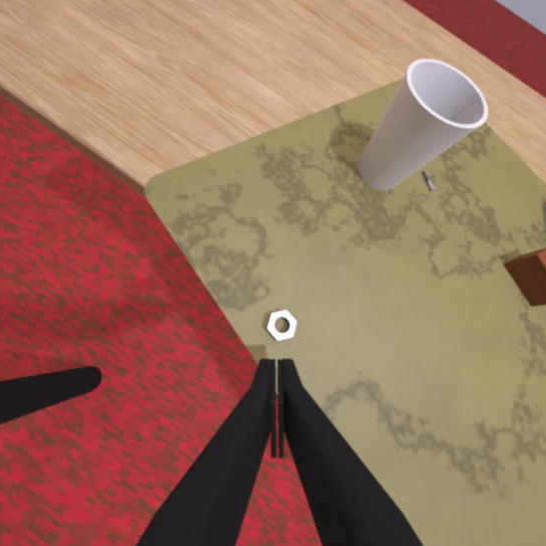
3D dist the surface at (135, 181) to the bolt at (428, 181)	29.3 cm.
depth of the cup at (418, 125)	16.2 cm.
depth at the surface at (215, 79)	23.7 cm.
